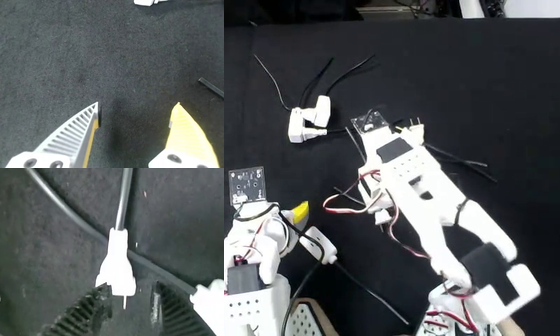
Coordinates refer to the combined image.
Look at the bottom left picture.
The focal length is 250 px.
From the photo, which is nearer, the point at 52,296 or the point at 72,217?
the point at 72,217

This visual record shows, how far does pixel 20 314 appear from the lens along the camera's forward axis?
177mm

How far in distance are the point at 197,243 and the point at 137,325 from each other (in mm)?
72

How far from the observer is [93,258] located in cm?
15.1

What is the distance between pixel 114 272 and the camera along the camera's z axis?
143mm

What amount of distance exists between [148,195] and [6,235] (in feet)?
0.280

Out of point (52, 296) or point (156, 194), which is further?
point (52, 296)

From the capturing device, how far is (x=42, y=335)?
3.66 inches

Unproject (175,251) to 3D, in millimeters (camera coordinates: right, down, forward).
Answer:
(37, 0, 143)

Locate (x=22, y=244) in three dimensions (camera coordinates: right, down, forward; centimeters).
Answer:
(-5.3, -0.5, 15.1)

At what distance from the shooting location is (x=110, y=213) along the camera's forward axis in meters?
0.137

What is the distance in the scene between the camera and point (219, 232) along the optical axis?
13.4 cm

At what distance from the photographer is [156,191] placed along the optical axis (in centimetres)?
12.8

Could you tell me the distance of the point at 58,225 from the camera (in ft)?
0.469

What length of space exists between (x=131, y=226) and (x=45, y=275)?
6.4 centimetres

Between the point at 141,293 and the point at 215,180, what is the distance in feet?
0.260
